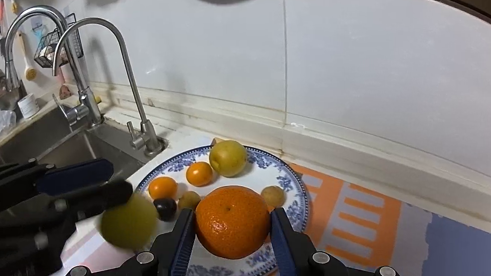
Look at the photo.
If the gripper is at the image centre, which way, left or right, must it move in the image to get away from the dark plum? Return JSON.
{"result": "right"}
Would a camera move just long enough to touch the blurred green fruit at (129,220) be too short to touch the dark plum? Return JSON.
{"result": "yes"}
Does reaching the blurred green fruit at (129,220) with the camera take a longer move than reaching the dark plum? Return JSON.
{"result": "no"}
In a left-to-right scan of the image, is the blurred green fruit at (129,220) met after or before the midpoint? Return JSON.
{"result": "before"}
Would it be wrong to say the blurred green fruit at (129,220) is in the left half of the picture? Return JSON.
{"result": "no"}
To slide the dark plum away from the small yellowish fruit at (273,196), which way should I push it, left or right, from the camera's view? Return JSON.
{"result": "left"}
